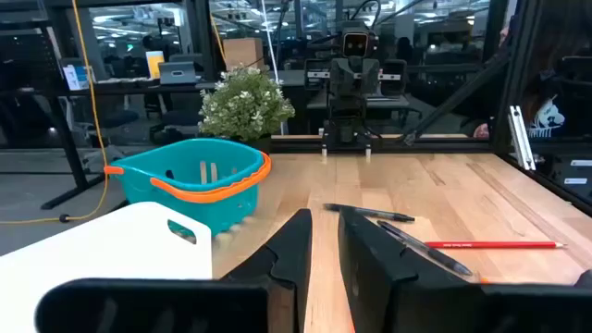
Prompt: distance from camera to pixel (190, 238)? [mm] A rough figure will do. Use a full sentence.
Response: From the lens, pixel (190, 238) is about 342 mm away.

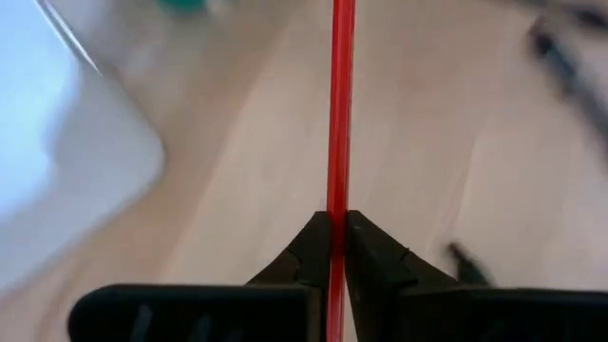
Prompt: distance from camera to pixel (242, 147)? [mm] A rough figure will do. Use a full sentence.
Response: From the lens, pixel (242, 147) is about 190 mm away.

